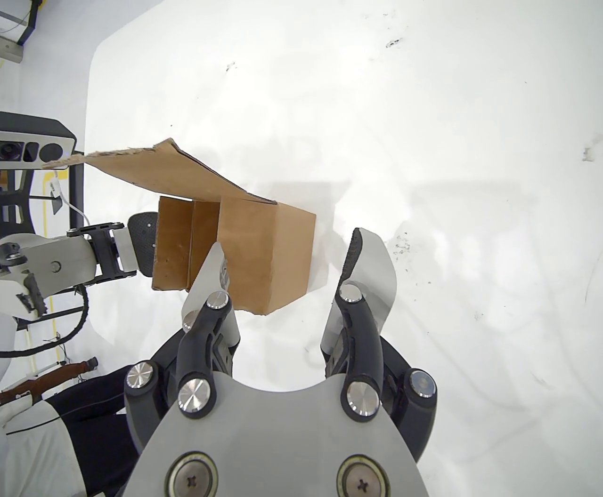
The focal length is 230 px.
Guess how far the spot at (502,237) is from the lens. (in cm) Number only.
14.8
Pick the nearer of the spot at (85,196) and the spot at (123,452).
spot at (85,196)
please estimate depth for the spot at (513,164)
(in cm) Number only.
14.1
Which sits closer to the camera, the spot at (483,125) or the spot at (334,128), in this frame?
spot at (483,125)
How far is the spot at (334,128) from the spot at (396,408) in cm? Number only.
20.7
